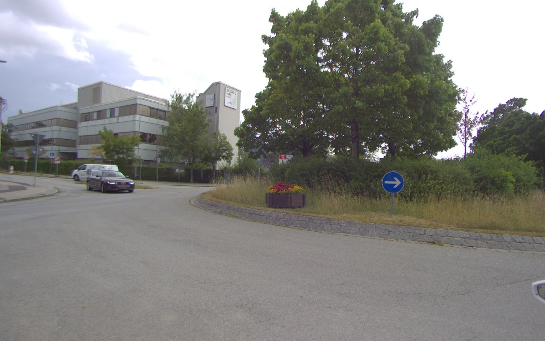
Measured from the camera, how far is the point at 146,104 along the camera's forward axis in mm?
47055

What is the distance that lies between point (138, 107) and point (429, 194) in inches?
1842

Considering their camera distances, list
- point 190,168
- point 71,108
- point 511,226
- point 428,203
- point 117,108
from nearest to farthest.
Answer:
point 511,226 < point 428,203 < point 190,168 < point 117,108 < point 71,108

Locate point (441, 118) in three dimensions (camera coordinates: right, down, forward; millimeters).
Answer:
(6834, -2135, 11458)

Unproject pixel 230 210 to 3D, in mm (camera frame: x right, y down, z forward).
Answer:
(-1412, 1173, 8931)

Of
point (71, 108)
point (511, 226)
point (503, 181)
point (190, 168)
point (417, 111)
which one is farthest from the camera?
point (71, 108)

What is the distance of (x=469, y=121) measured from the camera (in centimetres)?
1409

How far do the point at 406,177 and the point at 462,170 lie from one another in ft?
6.64

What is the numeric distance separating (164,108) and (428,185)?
48572 mm

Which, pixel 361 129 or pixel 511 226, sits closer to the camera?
pixel 511 226

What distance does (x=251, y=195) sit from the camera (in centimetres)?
1063

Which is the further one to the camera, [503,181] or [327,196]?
[503,181]

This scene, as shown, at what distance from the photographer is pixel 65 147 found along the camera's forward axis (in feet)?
200

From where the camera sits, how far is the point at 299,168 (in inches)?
492

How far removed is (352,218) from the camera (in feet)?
22.6

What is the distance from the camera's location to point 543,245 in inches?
229

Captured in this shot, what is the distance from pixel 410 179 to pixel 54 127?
252 ft

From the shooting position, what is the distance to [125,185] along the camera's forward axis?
17998 mm

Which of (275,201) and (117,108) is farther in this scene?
(117,108)

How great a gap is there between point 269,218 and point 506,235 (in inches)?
215

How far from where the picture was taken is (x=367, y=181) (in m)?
10.4

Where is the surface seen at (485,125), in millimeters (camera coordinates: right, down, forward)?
(30511, -6552, 40498)

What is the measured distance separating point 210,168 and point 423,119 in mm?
28194
